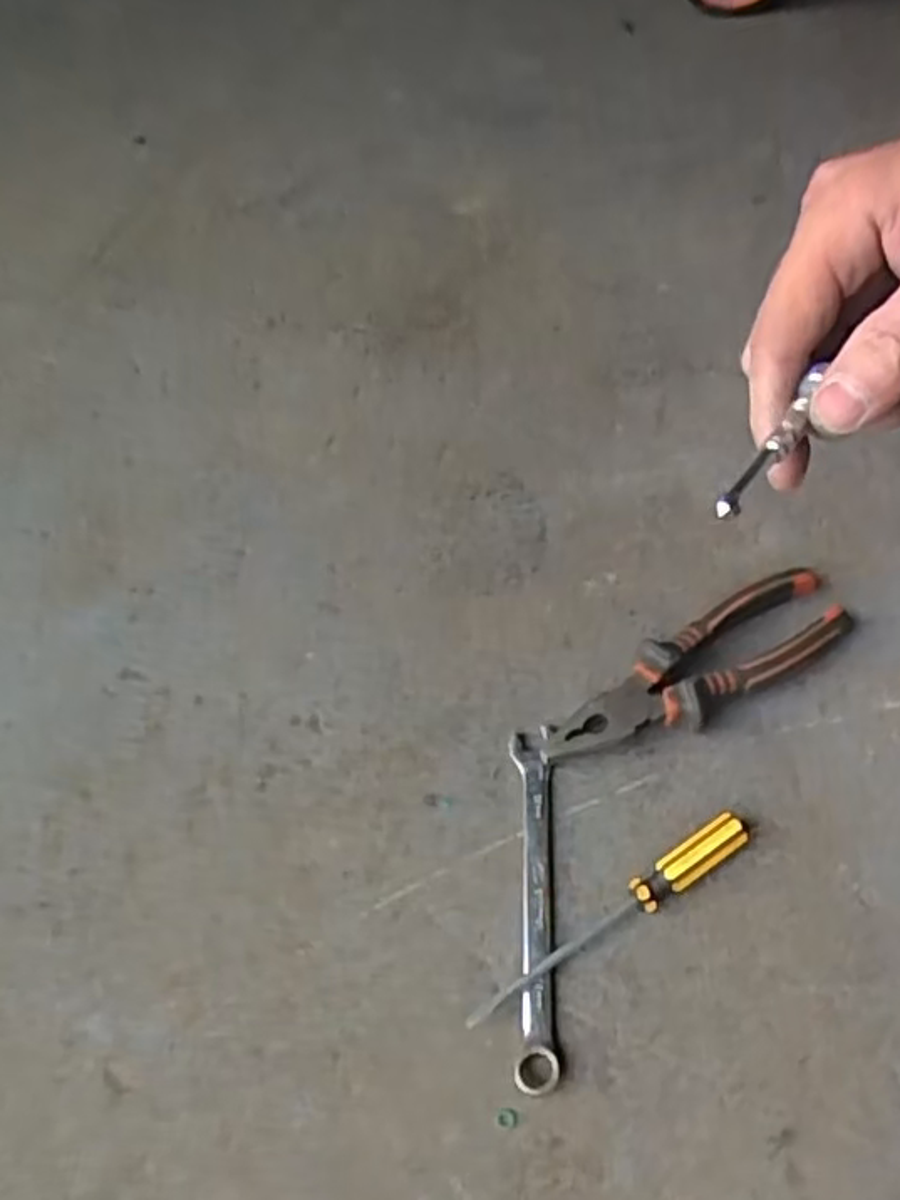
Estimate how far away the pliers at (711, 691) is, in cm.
55.5
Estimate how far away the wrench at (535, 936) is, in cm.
50.2
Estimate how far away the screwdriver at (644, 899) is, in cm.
49.6
